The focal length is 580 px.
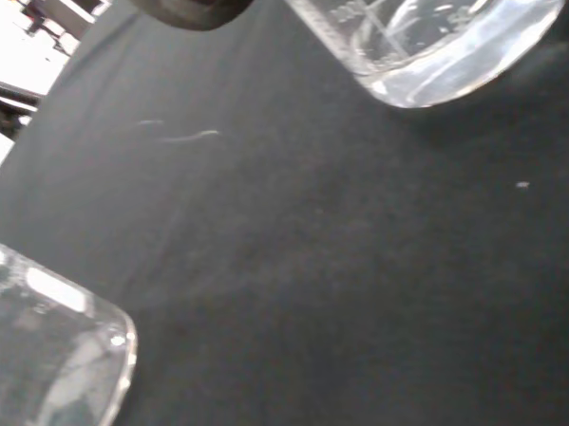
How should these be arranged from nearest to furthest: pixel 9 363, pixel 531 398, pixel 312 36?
pixel 531 398
pixel 9 363
pixel 312 36

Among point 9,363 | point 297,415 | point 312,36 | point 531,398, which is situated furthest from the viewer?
point 312,36

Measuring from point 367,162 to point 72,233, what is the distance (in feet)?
0.707

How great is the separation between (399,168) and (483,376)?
2.56 inches

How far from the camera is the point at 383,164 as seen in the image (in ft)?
0.528

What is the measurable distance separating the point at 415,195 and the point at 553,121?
0.115 feet

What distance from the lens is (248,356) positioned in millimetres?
156

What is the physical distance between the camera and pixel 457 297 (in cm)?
11.9

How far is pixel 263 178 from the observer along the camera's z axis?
20.6cm

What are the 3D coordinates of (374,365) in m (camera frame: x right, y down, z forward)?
(0.019, 0.033, 0.124)

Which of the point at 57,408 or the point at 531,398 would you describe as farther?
the point at 57,408

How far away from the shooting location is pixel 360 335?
0.131 m

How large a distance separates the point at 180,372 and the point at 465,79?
0.116 metres

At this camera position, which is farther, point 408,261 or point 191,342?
point 191,342

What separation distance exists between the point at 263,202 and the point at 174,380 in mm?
64

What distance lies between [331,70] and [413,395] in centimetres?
13.6

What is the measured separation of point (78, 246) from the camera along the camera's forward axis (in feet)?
1.006

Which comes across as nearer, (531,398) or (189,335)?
(531,398)

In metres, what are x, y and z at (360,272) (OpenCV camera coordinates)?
(0.019, 0.015, 0.143)

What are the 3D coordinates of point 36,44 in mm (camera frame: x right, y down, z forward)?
(-2132, -1459, 5084)

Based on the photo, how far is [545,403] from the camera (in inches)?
3.72

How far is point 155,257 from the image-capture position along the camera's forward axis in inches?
9.16

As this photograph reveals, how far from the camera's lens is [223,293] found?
182mm
